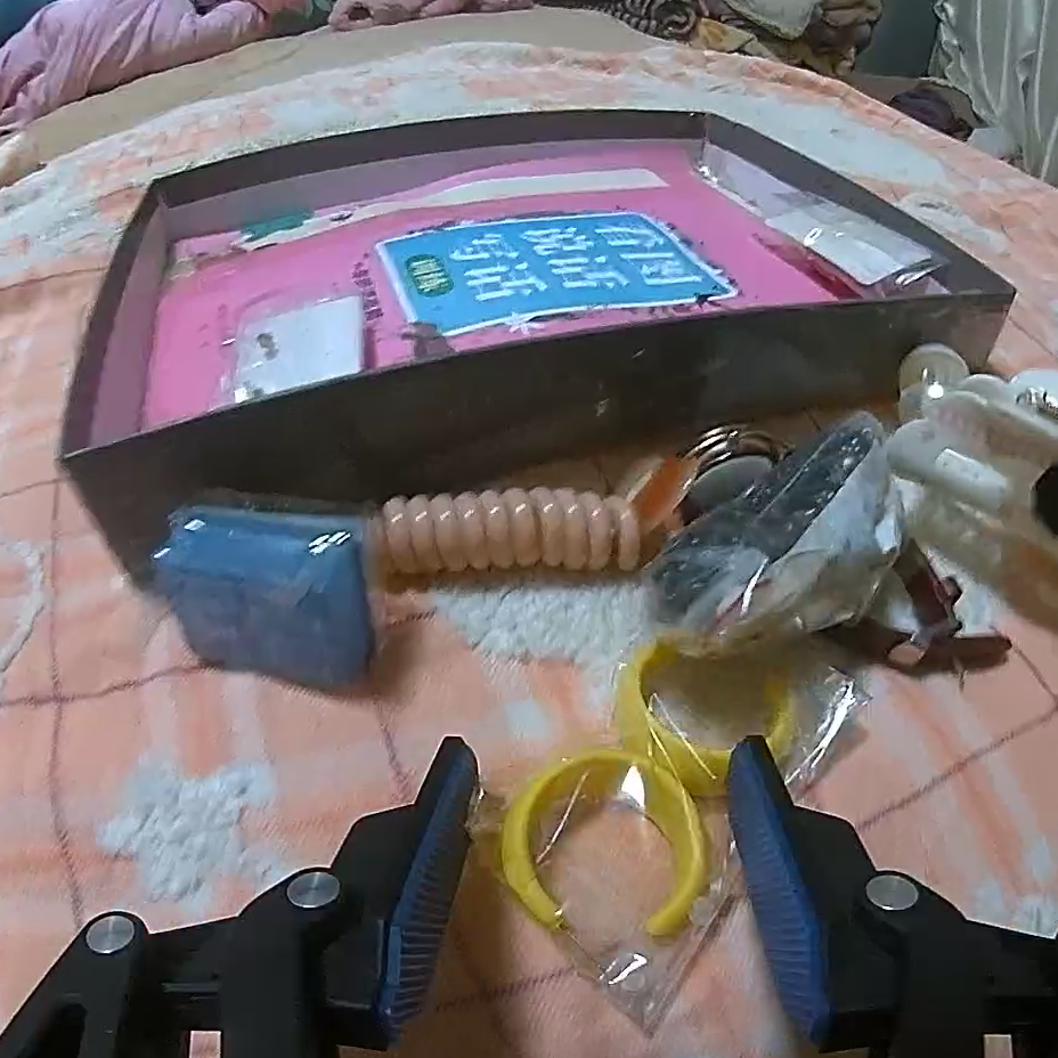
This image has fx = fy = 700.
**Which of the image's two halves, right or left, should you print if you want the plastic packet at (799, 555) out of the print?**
left

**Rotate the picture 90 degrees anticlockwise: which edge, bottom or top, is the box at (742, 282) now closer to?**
top

